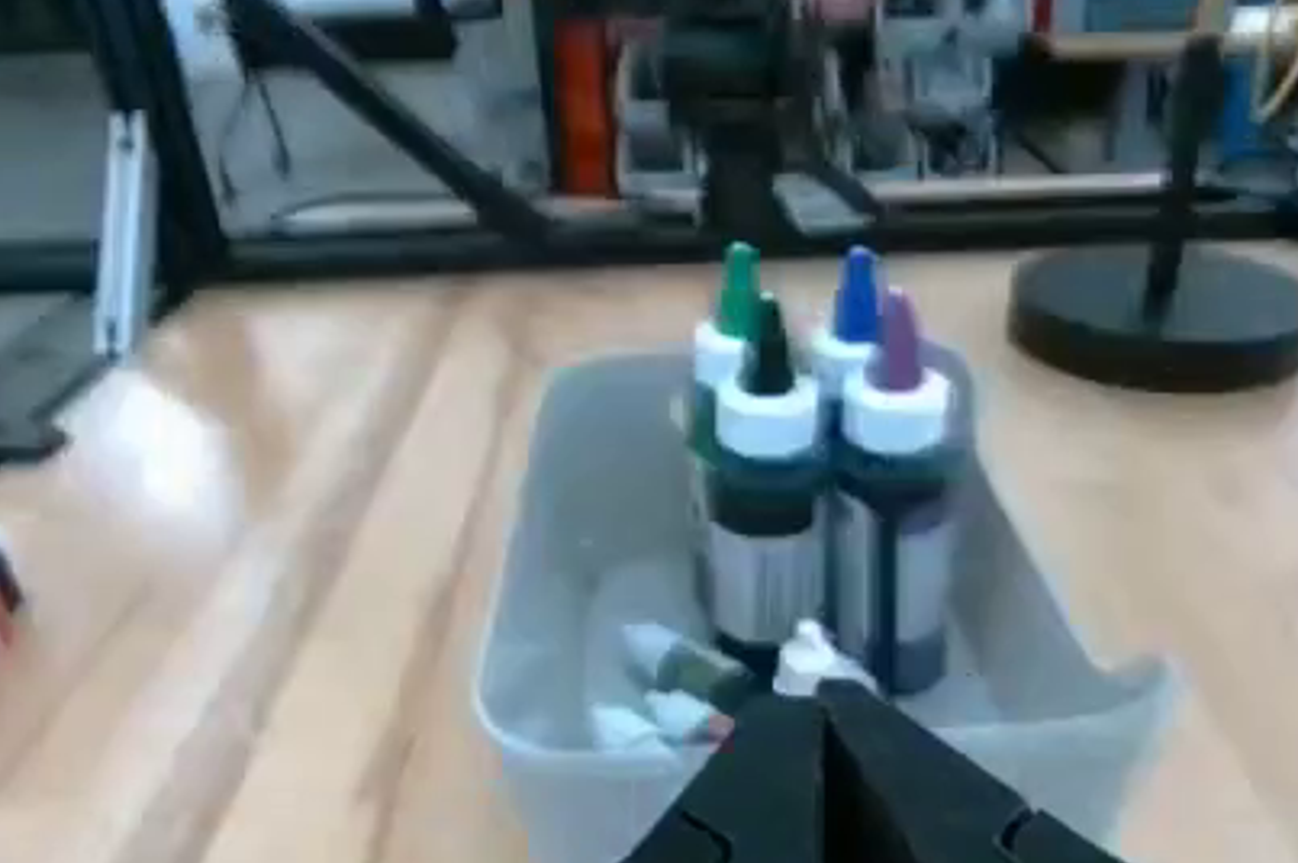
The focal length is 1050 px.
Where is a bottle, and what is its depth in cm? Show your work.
Pixel: (897, 458)
Edges: (834, 488), (950, 496)
Apparent span = √((950 - 834)² + (496 - 488)²) = 116 px
Actual span ≈ 3.1 cm
Depth = focal length × actual span / apparent span = 1050 × 3.1 / 116 = 28.1 cm
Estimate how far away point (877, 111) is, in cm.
215.5
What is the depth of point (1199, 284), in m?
0.559
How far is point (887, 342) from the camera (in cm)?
27.7
